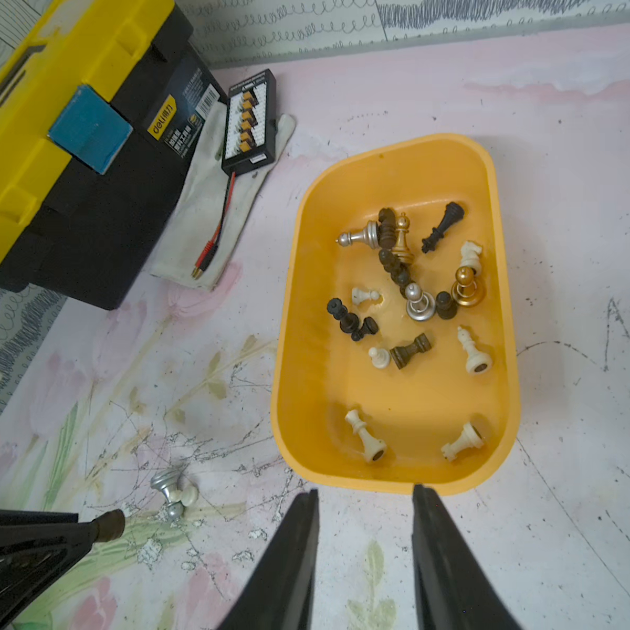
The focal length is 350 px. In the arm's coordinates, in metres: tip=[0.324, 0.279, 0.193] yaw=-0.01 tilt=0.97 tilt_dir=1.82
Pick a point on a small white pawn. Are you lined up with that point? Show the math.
Small white pawn: pixel (373, 444)
Spot straight below the gripper: (451, 501)
Error right in the image ≈ -0.050 m
Error up in the image ≈ 0.034 m
Image right, in the arm's axes = (cos(yaw), sin(yaw)) = (cos(-0.01), sin(-0.01)) = (1.000, -0.010)
Image up, in the arm's axes = (-sin(yaw), cos(yaw)) = (0.010, 1.000)
Move = error right × image right + error up × image up = -0.050 × (1.000, -0.010) + 0.034 × (0.010, 1.000) = (-0.050, 0.035) m
Goal = tip + move = (0.324, 0.279) + (-0.050, 0.035) = (0.274, 0.314) m
Distance to move = √((-0.050)² + 0.035²) = 0.061 m
Lined up (within 0.02 m)? 0.061 ≥ 0.02, so no
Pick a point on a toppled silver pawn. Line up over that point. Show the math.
Toppled silver pawn: pixel (366, 234)
Spot straight below the gripper: (451, 501)
Error right in the image ≈ -0.050 m
Error up in the image ≈ 0.204 m
Image right, in the arm's axes = (cos(yaw), sin(yaw)) = (cos(-0.01), sin(-0.01)) = (1.000, -0.010)
Image up, in the arm's axes = (-sin(yaw), cos(yaw)) = (0.010, 1.000)
Move = error right × image right + error up × image up = -0.050 × (1.000, -0.010) + 0.204 × (0.010, 1.000) = (-0.048, 0.204) m
Goal = tip + move = (0.324, 0.279) + (-0.048, 0.204) = (0.276, 0.483) m
Distance to move = √((-0.048)² + 0.204²) = 0.210 m
Lined up before the move (within 0.02 m)? 0.210 ≥ 0.02, so no
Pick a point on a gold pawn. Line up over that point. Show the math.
Gold pawn: pixel (401, 250)
Spot straight below the gripper: (451, 501)
Error right in the image ≈ -0.018 m
Error up in the image ≈ 0.180 m
Image right, in the arm's axes = (cos(yaw), sin(yaw)) = (cos(-0.01), sin(-0.01)) = (1.000, -0.010)
Image up, in the arm's axes = (-sin(yaw), cos(yaw)) = (0.010, 1.000)
Move = error right × image right + error up × image up = -0.018 × (1.000, -0.010) + 0.180 × (0.010, 1.000) = (-0.016, 0.180) m
Goal = tip + move = (0.324, 0.279) + (-0.016, 0.180) = (0.308, 0.459) m
Distance to move = √((-0.016)² + 0.180²) = 0.181 m
Lined up before the move (within 0.02 m)? 0.181 ≥ 0.02, so no
